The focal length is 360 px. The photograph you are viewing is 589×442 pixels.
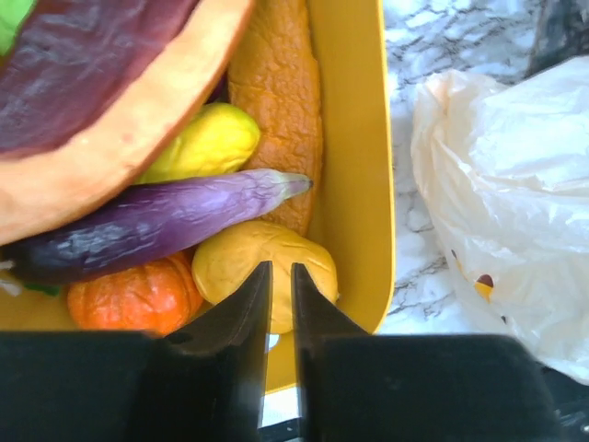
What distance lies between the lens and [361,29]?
6.85 inches

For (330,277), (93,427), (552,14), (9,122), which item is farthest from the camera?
(552,14)

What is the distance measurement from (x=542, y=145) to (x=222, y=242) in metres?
0.17

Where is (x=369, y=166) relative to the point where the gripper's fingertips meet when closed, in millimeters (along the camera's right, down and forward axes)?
(45, -50, 41)

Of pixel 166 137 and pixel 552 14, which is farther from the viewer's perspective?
pixel 552 14

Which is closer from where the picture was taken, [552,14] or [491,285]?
[491,285]

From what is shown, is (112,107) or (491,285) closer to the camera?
(112,107)

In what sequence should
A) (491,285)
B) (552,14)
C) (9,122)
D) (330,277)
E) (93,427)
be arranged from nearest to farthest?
(93,427)
(9,122)
(491,285)
(330,277)
(552,14)

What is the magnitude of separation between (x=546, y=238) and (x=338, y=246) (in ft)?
0.38

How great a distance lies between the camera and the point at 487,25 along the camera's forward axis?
11.48 inches

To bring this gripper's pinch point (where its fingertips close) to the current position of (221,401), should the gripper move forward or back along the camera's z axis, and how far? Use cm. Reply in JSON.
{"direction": "back", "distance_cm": 9.1}

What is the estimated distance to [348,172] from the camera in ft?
0.70

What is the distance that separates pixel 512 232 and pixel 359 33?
121mm

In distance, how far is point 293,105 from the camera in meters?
0.23

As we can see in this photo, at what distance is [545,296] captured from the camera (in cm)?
17.1

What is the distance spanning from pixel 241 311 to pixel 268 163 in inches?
5.91

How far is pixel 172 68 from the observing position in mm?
168

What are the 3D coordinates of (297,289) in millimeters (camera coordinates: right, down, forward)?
(0, 20, 111)

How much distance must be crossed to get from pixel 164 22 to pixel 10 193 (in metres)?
0.10

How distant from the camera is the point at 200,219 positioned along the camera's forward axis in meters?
0.19

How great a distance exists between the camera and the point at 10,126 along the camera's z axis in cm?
15.3

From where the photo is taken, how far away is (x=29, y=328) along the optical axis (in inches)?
7.63

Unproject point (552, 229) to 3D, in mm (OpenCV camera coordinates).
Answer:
(117, 2, 163)

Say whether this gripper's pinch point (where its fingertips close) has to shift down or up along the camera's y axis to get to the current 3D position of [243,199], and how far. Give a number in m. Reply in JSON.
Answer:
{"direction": "up", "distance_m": 0.033}

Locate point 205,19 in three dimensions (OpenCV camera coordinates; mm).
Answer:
(-43, -98, 170)

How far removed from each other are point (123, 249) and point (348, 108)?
0.466 feet

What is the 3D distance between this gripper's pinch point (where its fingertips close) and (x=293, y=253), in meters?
0.06
